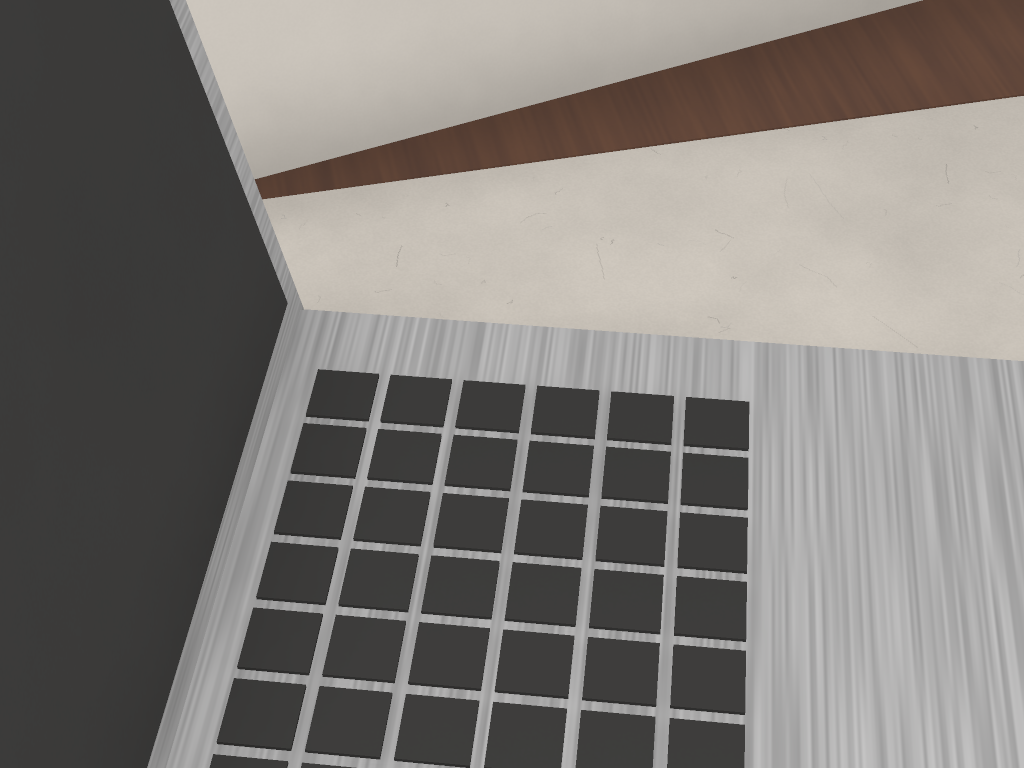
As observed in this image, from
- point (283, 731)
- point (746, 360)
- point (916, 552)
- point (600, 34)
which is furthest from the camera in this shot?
point (600, 34)

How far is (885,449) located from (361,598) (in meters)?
0.13

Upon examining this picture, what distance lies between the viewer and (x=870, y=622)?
363 mm

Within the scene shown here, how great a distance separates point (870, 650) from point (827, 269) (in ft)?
0.46

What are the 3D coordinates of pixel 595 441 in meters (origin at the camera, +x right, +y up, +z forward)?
(0.021, -0.014, 0.402)

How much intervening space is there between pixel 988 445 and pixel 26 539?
0.23 meters

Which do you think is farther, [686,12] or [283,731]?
[686,12]

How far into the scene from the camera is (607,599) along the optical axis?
14.45 inches

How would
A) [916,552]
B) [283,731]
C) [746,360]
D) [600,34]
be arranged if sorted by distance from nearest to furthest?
[283,731] → [916,552] → [746,360] → [600,34]

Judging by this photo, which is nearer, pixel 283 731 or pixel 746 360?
pixel 283 731

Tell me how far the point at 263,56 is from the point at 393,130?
5.3 cm

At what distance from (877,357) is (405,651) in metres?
0.15

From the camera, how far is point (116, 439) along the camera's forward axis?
324 mm

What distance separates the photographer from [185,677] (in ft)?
1.15

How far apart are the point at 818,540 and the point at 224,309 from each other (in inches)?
5.91

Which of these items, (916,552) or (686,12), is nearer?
(916,552)

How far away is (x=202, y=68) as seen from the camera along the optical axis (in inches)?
14.90

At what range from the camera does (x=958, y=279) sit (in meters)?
0.46

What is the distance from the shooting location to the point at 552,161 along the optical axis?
0.50 m

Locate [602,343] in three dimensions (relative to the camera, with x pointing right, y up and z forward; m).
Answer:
(0.024, 0.011, 0.426)

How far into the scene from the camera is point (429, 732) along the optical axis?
0.34 metres

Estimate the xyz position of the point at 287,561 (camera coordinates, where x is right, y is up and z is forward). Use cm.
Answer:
(-5.2, -4.1, 37.5)

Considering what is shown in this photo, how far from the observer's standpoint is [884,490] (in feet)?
1.28
